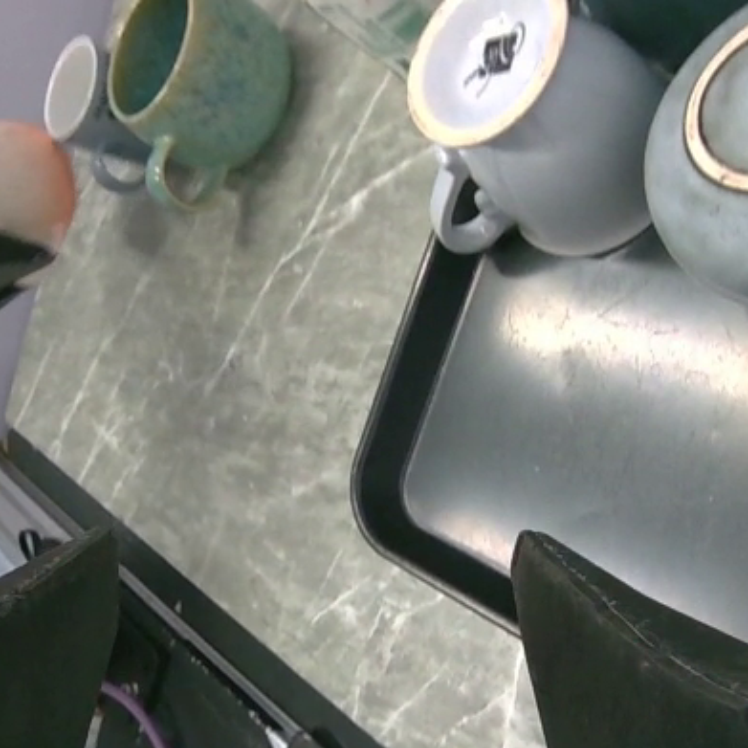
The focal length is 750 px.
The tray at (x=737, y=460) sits 204 mm from the gripper's fingertips.
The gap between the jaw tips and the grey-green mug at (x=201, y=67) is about 376 mm.
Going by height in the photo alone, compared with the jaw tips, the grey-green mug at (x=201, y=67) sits higher.
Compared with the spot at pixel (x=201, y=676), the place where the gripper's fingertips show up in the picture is higher.
